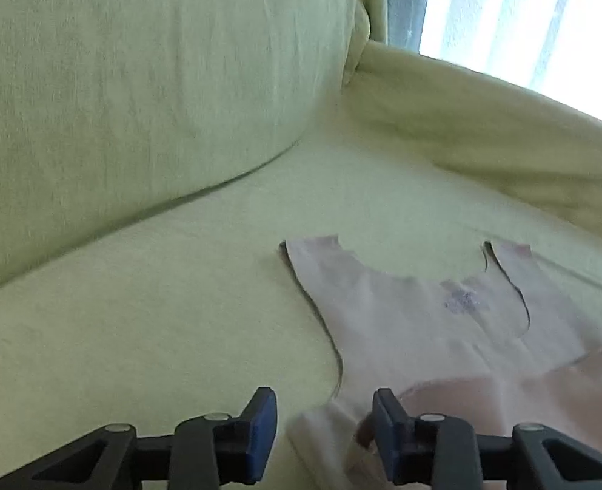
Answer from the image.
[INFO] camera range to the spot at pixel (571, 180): 60.4 cm
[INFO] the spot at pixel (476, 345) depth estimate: 29.7 cm
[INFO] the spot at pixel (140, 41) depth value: 32.4 cm
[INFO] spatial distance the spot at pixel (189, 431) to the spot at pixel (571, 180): 68.7 cm
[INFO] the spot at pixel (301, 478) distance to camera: 18.6 cm
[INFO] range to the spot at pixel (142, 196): 37.9 cm
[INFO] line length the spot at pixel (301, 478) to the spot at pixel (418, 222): 34.2 cm
